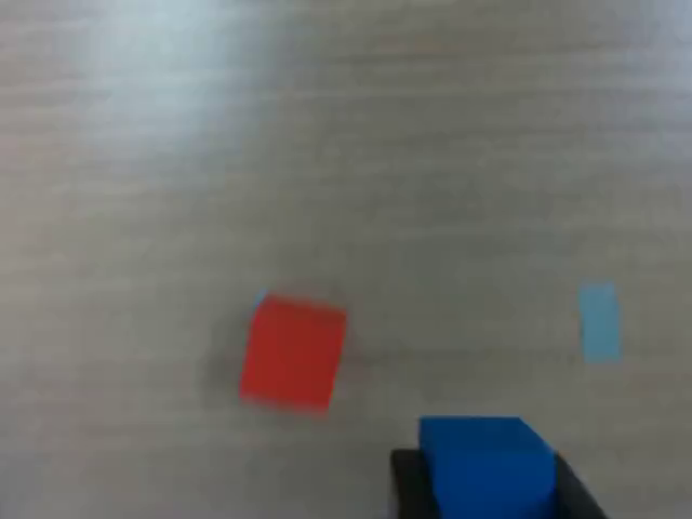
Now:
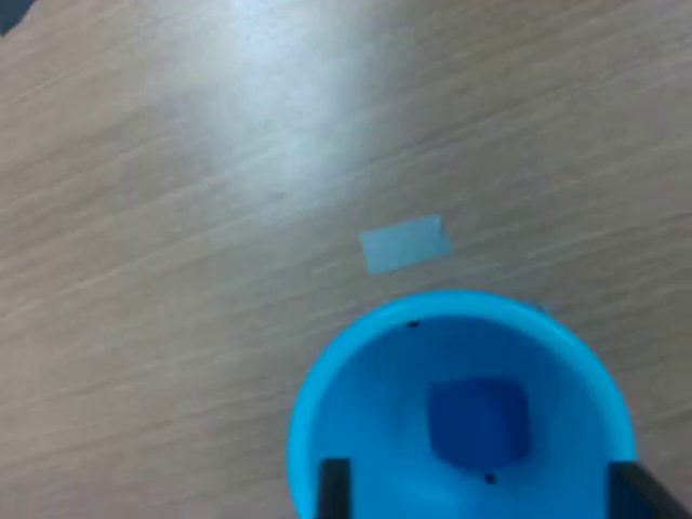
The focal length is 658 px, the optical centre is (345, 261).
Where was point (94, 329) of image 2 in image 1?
out of view
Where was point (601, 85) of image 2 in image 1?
[36, 190]
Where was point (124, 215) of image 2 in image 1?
out of view
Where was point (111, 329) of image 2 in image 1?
out of view
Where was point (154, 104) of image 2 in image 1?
out of view
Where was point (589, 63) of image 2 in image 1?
[28, 158]
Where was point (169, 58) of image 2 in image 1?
out of view
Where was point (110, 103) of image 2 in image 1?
out of view
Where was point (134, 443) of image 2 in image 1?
out of view
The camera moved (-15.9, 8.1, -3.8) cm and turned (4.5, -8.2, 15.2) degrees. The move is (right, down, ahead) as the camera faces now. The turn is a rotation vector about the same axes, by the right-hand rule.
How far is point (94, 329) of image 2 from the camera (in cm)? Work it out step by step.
Match in image 1: out of view, so can't triangulate
Estimated depth ≈ 28.7 cm
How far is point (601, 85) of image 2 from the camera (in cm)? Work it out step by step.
Match in image 1: (36, 190)
Lens distortion: small
Corrected for the turn = (36, 190) rotated by (-4.5, 8.2, -15.2) degrees = (143, 311)
Disparity in x = 143 − 601 = -458 px
Pixels from centre = 143 − 345 = -202 px
Depth = (focal length × move right − pixels from centre × move ahead) ÷ disparity = (658 × (-15.9) − (-202) × (-3.8)) ÷ (-458) = (-10462.2 − 767.6) ÷ (-458) = -11229.8 ÷ (-458) = 24.5 cm
